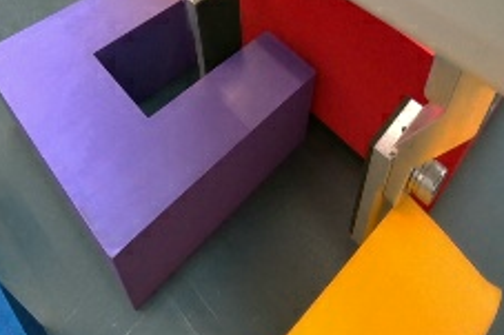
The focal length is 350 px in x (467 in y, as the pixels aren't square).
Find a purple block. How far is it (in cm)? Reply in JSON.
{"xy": [149, 191], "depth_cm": 11.6}
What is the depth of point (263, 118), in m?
0.13
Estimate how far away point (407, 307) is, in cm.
9.6
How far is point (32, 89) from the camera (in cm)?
13.3
